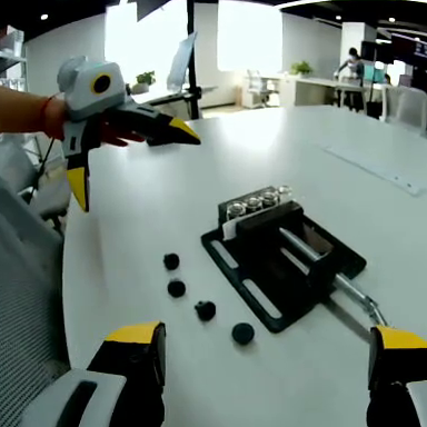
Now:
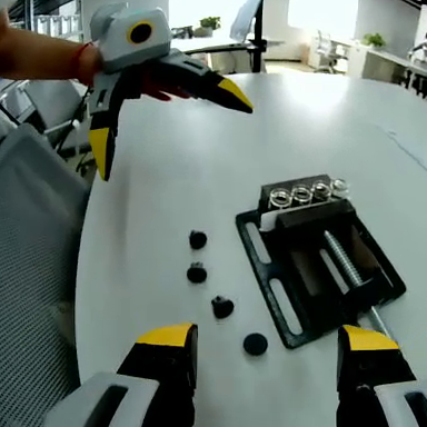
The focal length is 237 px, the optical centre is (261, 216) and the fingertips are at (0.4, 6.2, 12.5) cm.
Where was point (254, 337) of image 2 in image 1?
[240, 327]
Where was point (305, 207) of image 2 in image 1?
[258, 212]
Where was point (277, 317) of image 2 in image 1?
[256, 308]
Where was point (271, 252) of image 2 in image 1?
[237, 258]
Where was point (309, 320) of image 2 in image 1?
[286, 305]
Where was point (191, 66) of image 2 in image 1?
[144, 110]
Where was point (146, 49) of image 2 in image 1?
[106, 98]
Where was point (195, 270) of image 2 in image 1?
[174, 284]
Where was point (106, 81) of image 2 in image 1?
[74, 129]
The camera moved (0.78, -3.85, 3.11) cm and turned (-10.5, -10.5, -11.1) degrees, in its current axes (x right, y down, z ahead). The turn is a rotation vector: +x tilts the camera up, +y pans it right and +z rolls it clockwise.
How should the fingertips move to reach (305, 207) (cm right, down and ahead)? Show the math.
In image 1: (258, 212)
Lens distortion: small
With the camera's turn undone = (258, 212) rotated by (10.5, 10.5, 11.1) degrees = (307, 171)
Shift in y = 171 − 207 = -36 px
Pixels from centre = 171 − 216 = -45 px
Depth = (focal length × move down − pixels from centre × move ahead) / shift = (237 × (-3.85) − (-45) × 3.11) / (-36) = (-912.45 − (-139.95)) / (-36) = -772.5 / (-36) = 21.5 cm
Right of the camera = (x − centre x) × depth / focal length = (305 − 261) × 21.5 / 237 = 4.0 cm
Down from the camera = (y − centre y) × depth / focal length = (207 − 216) × 21.5 / 237 = -0.8 cm
Offset = (right, down, depth) − fingertips = (4.0, -0.8, 21.5) − (0.4, 6.2, 12.5) = (3.6, -7.0, 9.0) cm
Is that point where the fingertips would close? no
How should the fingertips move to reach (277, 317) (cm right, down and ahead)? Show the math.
In image 1: (256, 308)
Lens distortion: small
With the camera's turn undone = (256, 308) rotated by (10.5, 10.5, 11.1) degrees = (286, 263)
Shift in y = 263 − 317 = -54 px
Pixels from centre = 263 − 216 = 47 px
Depth = (focal length × move down − pixels from centre × move ahead) / shift = (237 × (-3.85) − 47 × 3.11) / (-54) = (-912.45 − 146.17) / (-54) = -1058.62 / (-54) = 19.6 cm
Right of the camera ≈ 1.4 cm
Down from the camera ≈ 9.0 cm
Offset = (right, down, depth) − fingertips = (1.4, 9.0, 19.6) − (0.4, 6.2, 12.5) = (1.0, 2.8, 7.1) cm
Is that point where the fingertips would close? no
